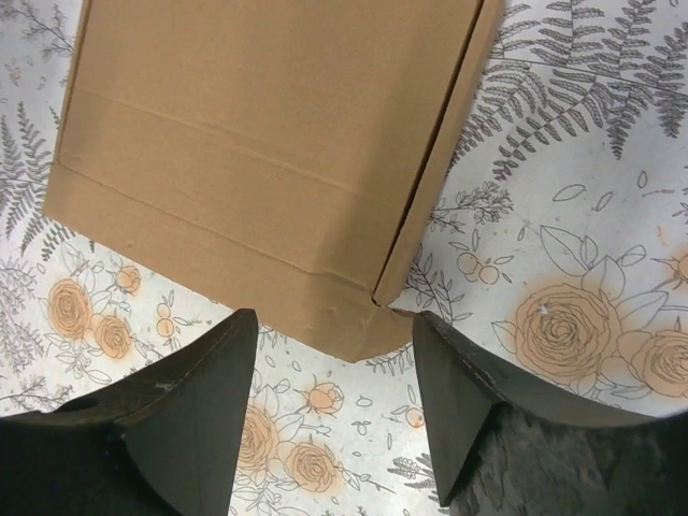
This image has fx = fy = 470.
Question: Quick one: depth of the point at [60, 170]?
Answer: Around 0.248 m.

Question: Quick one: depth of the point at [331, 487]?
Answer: Around 0.238 m.

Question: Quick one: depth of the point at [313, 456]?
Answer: Around 0.241 m.

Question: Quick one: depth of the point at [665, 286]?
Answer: Around 0.181 m.

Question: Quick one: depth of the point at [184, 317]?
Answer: Around 0.265 m.

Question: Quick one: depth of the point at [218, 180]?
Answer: Around 0.212 m.

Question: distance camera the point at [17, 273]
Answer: Looks like 0.314 m.

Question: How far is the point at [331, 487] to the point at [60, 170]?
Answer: Looks like 0.222 m.

